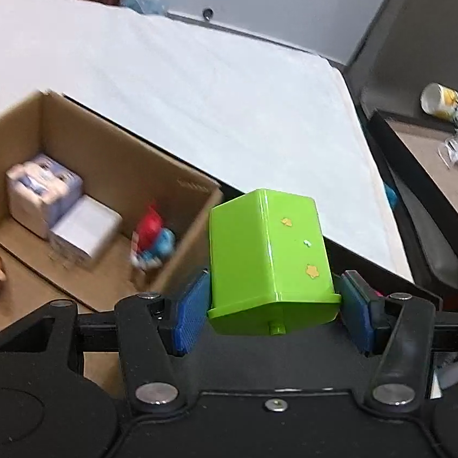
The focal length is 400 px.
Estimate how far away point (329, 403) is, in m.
0.055
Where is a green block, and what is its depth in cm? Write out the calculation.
Position in the image: (268, 257)
Endpoints: (273, 190), (273, 335)
Span in pixels = 335 − 190 = 145 px
Real span ≈ 5.2 cm
Depth = focal length × real span ÷ span in pixels = 400 × 5.2 ÷ 145 = 14.3 cm
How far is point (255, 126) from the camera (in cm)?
48.0
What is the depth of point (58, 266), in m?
0.255
